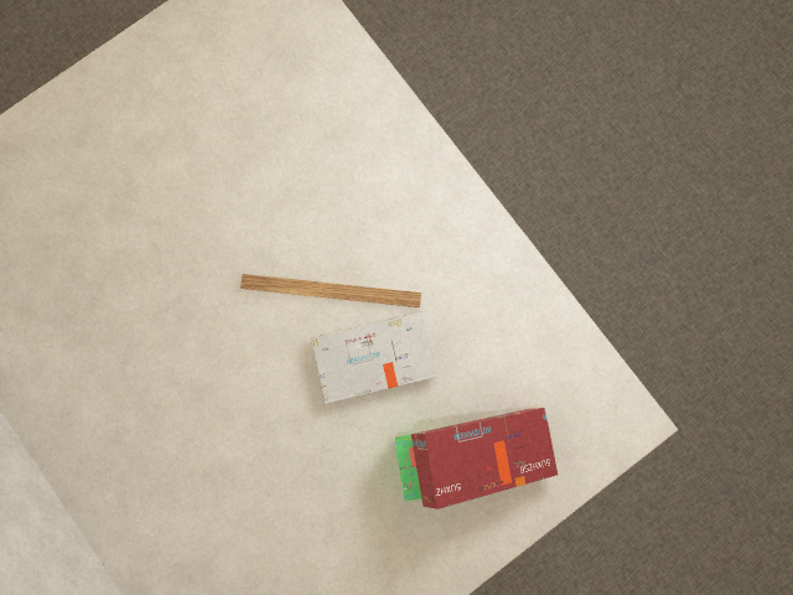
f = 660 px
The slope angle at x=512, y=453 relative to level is 27°.
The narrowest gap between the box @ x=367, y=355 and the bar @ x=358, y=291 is 0.9 cm.
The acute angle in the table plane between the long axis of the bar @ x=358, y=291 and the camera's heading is 82°.
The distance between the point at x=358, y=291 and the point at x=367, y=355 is 10.5 cm.
